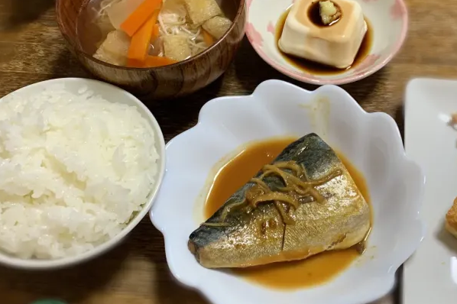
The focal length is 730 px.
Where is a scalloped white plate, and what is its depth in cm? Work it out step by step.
Location: (293, 121)
Edges: (162, 185), (419, 208)
Size in the image = √((419 − 162)² + (208 − 185)²) = 258 px
Physical size ≈ 14.9 cm
Distance from the camera = focal length × physical size / size in the image = 730 × 14.9 / 258 = 42.2 cm
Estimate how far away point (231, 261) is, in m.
0.397
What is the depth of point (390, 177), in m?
0.425
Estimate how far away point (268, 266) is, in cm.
40.7
